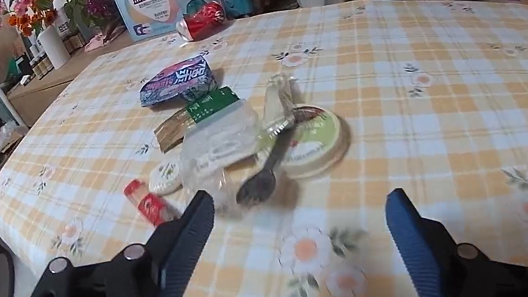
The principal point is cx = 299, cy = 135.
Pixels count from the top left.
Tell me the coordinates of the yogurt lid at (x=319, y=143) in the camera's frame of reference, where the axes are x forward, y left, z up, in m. (0.243, -0.016, -0.019)
